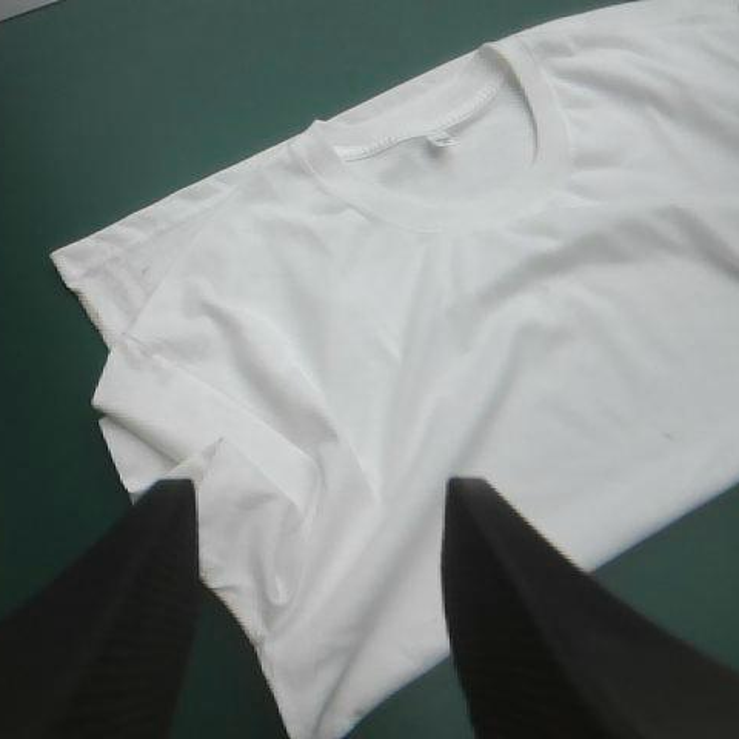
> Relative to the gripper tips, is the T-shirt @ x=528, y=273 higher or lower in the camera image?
higher
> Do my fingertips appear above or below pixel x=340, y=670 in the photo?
above
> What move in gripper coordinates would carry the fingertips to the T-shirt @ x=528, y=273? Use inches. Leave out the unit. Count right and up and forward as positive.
[+5.2, -2.4, +13.8]
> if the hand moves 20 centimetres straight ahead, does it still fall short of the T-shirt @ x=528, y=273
yes
